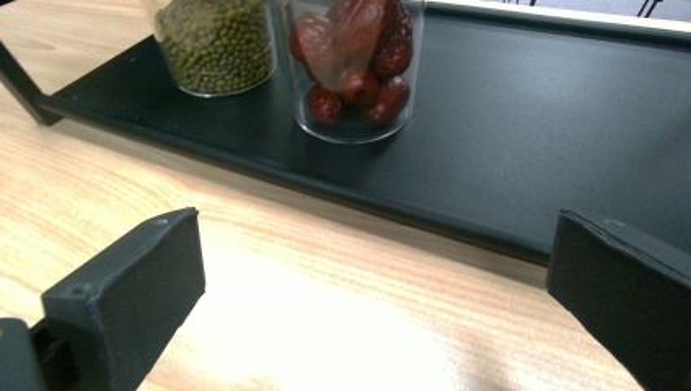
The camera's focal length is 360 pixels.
(1) From this vantage point, how far off is the spot at pixel x=149, y=271?
Solution: Close to 67 mm.
(2) What's the as-the-crow-flies distance from the spot at pixel x=431, y=351 to the spot at pixel x=572, y=82?
Solution: It comes to 177 mm.
(3) ok so the spot at pixel x=523, y=370 and the spot at pixel x=572, y=82, which one is further away from the camera in this shot
Solution: The spot at pixel x=572, y=82.
(4) Is the spot at pixel x=400, y=49 farther from the camera than the spot at pixel x=431, y=351?
Solution: yes
